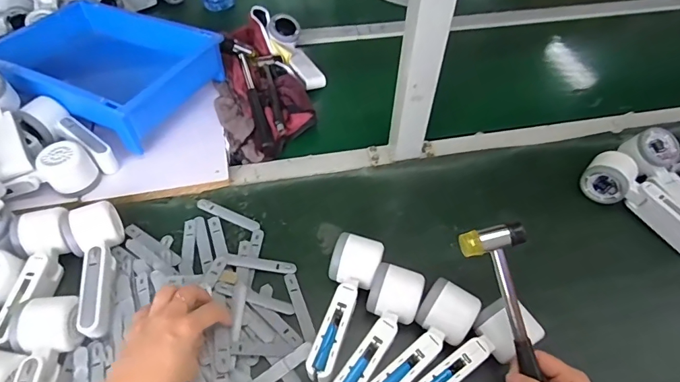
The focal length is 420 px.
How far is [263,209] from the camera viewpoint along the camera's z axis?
0.577m

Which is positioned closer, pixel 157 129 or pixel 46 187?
pixel 46 187

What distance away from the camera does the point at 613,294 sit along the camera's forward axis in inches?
21.95

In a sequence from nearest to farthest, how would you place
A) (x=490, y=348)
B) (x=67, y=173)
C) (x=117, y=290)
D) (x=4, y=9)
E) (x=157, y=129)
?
1. (x=490, y=348)
2. (x=117, y=290)
3. (x=67, y=173)
4. (x=157, y=129)
5. (x=4, y=9)

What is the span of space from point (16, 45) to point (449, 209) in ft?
2.568

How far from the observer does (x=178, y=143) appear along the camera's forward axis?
64.1 centimetres

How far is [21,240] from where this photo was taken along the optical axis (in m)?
0.491

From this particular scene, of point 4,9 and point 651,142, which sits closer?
point 651,142

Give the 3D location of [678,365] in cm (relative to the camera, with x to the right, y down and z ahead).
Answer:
(42.5, 22.0, 52.3)

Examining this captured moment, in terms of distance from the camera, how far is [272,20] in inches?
30.74

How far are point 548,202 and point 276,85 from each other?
463 mm

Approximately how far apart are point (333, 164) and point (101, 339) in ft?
1.223

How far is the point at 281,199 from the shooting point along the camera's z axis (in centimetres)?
58.7

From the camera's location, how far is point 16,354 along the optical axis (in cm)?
41.4

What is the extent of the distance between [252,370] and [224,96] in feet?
1.405

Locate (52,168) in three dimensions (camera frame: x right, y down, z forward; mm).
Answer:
(-368, -28, 537)

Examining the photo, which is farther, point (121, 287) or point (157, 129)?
point (157, 129)

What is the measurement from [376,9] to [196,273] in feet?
2.464

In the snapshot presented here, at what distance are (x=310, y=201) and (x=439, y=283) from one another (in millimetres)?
220

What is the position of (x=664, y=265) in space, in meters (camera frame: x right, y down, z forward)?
(0.441, 0.101, 0.571)

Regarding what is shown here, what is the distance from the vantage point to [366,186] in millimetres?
604

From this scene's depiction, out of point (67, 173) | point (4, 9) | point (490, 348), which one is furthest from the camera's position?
point (4, 9)

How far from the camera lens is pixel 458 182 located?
590 millimetres
